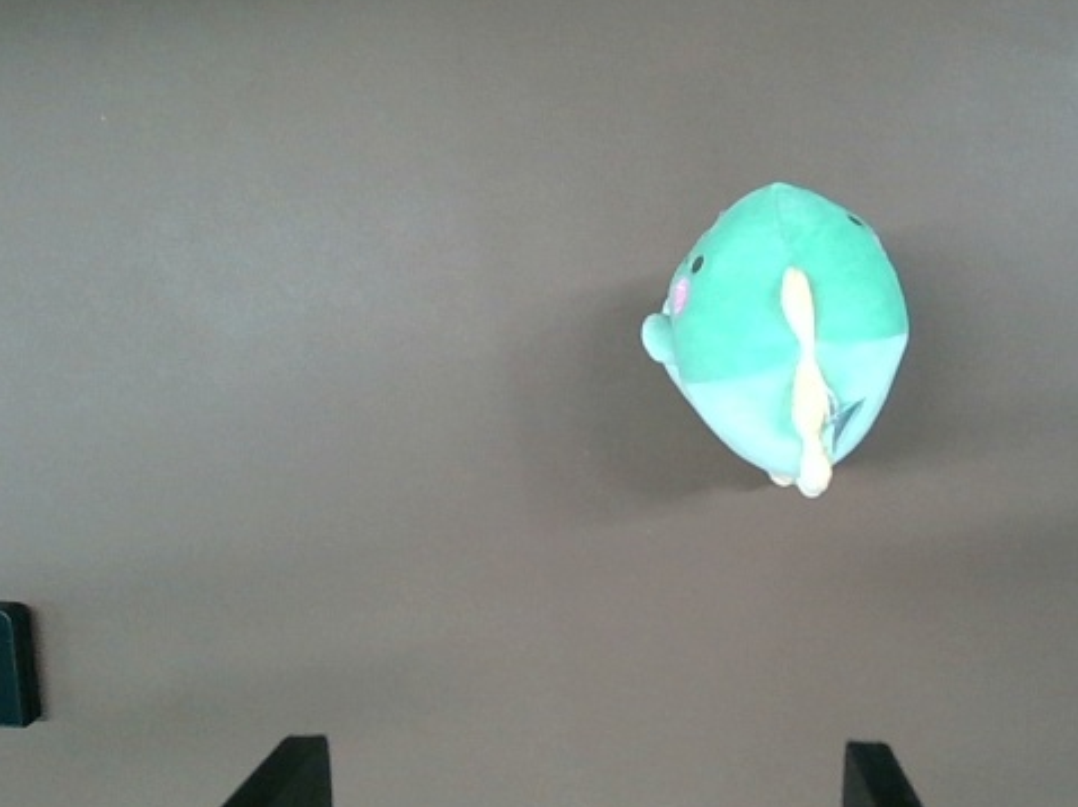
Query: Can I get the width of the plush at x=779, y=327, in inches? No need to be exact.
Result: 4 inches
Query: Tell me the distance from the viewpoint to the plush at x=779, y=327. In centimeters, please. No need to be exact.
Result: 35 centimeters
